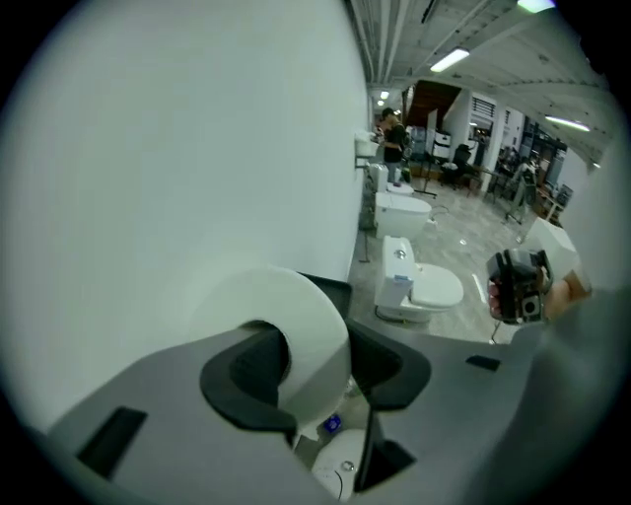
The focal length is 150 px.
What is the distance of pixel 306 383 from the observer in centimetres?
6.9

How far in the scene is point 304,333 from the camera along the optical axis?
7.6 centimetres

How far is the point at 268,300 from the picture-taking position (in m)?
0.080

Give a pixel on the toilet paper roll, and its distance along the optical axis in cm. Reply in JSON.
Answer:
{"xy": [295, 331], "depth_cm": 7.6}

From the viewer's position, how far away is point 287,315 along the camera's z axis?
78 mm

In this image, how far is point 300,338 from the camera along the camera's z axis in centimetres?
7.5

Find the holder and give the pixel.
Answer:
(330, 291)

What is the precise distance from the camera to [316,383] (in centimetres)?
6.9

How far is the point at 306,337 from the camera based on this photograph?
7.5 cm
